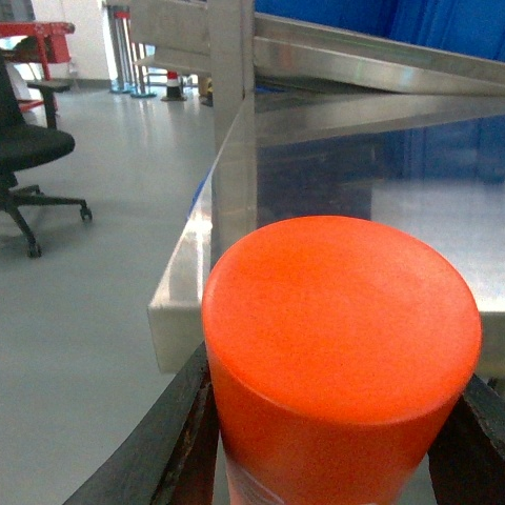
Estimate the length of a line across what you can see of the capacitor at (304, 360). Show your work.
Physical size: about 4.1 cm
Edge pixels: (208, 360), (478, 360)
Apparent size = 478 - 208 = 270 px
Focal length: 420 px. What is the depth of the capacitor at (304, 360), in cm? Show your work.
Distance from the camera = focal length * physical size / apparent size = 420 * 4.1 / 270 = 6.4 cm
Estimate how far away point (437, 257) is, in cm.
7.3
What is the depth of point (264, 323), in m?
0.06
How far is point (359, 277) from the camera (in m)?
0.07
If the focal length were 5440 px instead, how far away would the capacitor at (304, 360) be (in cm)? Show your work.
Distance from the camera = focal length * physical size / apparent size = 5440 * 4.1 / 270 = 82.6 cm
